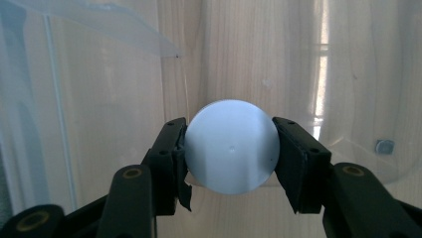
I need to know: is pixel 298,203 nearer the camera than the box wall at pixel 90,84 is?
Yes.
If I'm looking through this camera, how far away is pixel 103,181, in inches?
Around 6 inches.
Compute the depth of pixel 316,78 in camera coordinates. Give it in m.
Around 0.14 metres.
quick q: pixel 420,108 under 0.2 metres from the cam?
Yes.
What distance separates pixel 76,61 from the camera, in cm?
Around 14 centimetres.
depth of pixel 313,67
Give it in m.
Around 0.14 metres.
